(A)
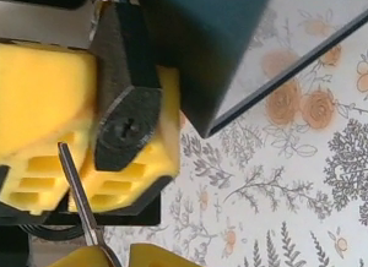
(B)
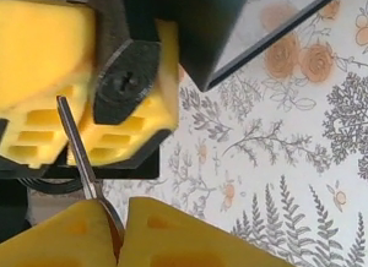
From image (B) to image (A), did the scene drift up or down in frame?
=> Down
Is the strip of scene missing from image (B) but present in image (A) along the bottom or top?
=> Top
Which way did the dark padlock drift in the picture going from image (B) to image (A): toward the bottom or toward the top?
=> Toward the bottom
